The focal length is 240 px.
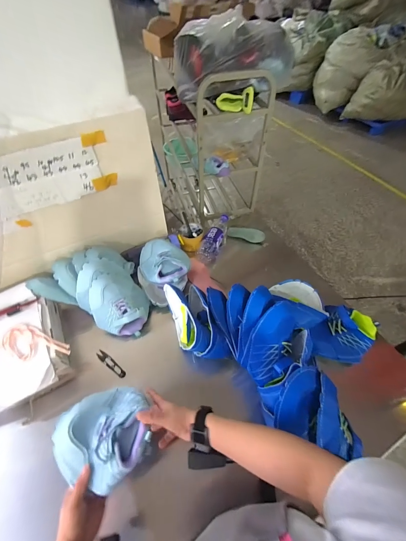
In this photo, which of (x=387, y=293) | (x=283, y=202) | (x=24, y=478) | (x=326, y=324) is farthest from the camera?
(x=283, y=202)

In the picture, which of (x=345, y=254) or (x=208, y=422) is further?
(x=345, y=254)

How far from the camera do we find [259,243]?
90.2cm

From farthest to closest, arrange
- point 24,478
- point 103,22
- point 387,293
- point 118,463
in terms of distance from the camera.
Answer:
point 387,293, point 24,478, point 103,22, point 118,463

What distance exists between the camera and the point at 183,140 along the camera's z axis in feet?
4.293

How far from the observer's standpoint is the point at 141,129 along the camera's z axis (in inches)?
22.55

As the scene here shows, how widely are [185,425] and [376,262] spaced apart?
2.010m

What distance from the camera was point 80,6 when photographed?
0.443m

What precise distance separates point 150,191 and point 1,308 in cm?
51.1

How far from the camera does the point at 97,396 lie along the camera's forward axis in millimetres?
506

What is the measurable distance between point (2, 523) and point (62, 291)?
0.897 meters

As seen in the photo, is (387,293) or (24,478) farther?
(387,293)

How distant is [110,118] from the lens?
0.527 m

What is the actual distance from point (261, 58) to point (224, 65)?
0.427 ft

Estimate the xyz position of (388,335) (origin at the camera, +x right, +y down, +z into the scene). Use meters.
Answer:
(1.183, 0.417, 1.544)

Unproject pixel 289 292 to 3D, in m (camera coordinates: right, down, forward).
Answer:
(0.265, 0.067, 0.744)

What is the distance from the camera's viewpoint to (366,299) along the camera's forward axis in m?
1.629

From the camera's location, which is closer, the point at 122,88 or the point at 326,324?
the point at 122,88

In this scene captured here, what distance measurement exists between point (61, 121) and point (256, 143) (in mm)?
936

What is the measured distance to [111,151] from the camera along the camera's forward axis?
580mm

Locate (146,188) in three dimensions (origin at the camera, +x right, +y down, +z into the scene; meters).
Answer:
(-0.163, -0.238, 0.705)

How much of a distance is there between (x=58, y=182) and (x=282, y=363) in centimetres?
65.9

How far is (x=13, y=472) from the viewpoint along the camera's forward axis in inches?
35.91
